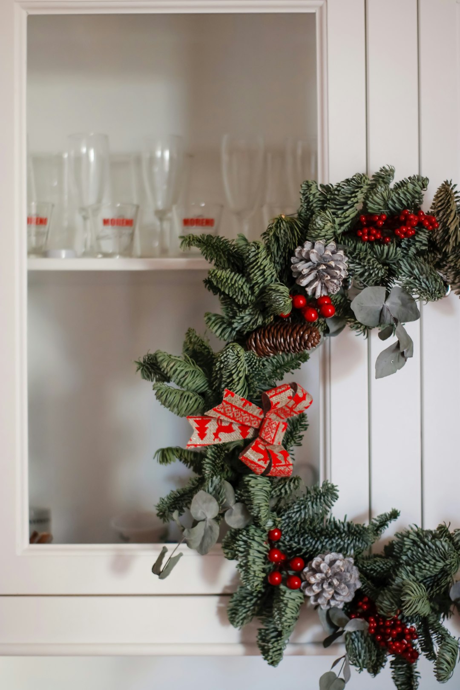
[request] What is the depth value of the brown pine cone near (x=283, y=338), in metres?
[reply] ~0.843 m.
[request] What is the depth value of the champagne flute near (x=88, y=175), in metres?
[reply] ~0.981 m.
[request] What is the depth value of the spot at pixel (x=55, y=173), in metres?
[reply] ~0.975 m.
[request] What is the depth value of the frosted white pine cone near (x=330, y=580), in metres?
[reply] ~0.846 m.
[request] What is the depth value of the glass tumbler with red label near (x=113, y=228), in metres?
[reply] ~0.976 m.
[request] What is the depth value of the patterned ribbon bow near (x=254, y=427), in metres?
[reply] ~0.866 m.
